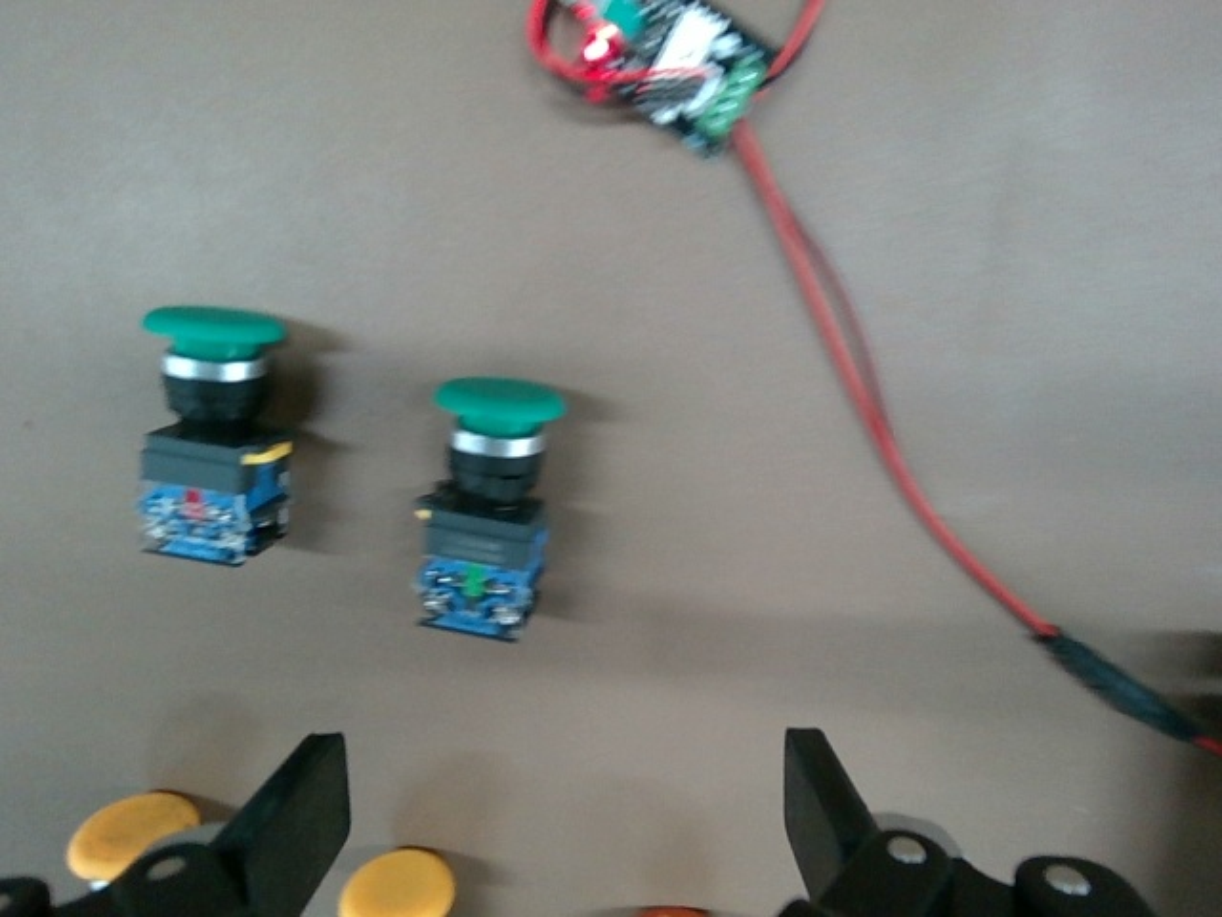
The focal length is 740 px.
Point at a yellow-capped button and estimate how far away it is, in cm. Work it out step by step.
Location: (405, 883)
Edge pixels: (348, 882), (453, 882)
Size in pixels = 453 - 348 = 105 px
Actual size: about 3.7 cm
Depth = focal length * actual size / size in pixels = 740 * 3.7 / 105 = 26.1 cm
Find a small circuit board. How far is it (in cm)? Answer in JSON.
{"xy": [711, 62], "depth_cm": 20.8}
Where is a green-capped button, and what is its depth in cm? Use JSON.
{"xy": [210, 333], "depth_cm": 21.8}
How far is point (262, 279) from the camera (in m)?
0.242
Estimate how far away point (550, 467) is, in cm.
24.9
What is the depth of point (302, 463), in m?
0.255
